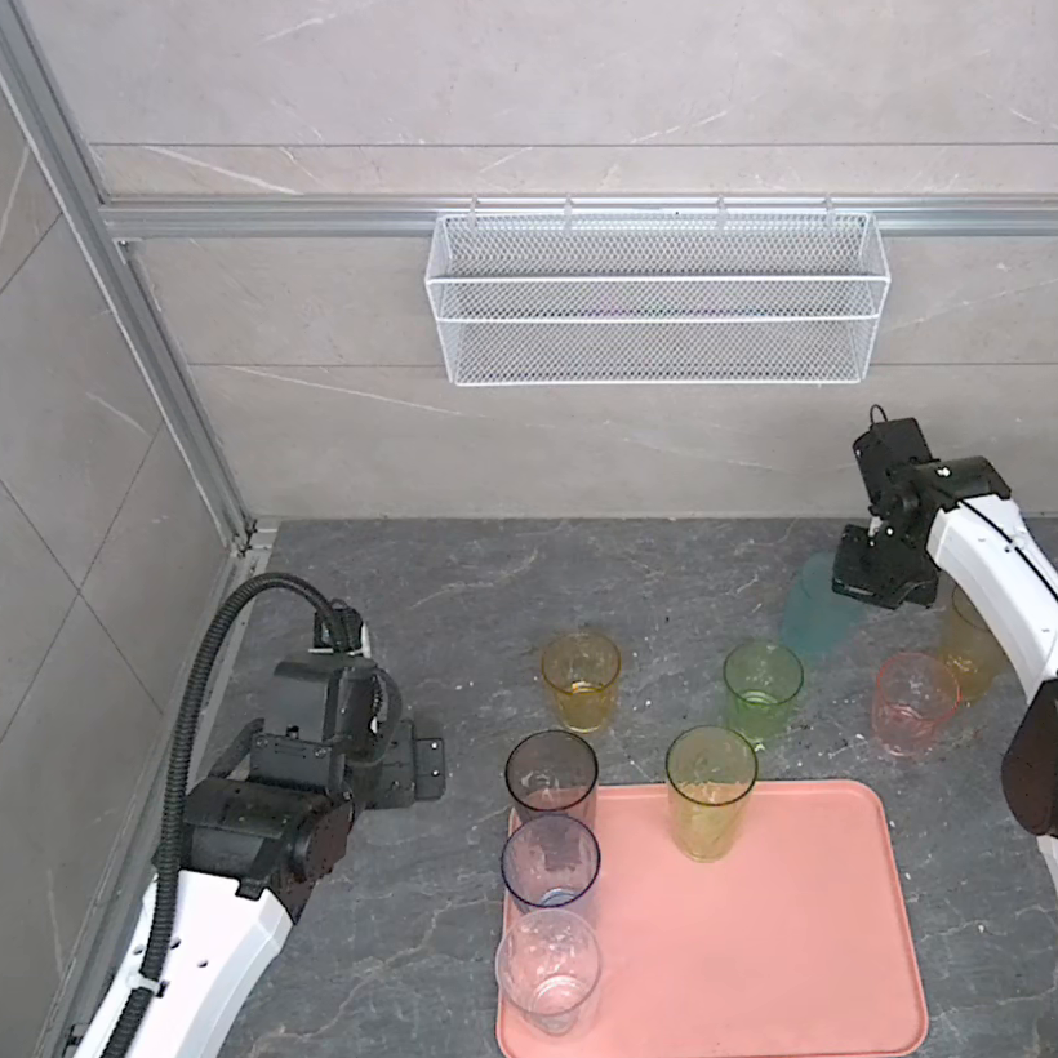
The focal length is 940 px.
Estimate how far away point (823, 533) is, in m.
1.231
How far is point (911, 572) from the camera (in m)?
0.879
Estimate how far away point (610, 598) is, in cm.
115.8
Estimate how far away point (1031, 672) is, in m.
0.662
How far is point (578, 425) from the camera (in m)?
1.163
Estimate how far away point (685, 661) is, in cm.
109.9
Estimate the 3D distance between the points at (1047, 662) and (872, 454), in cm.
29.1
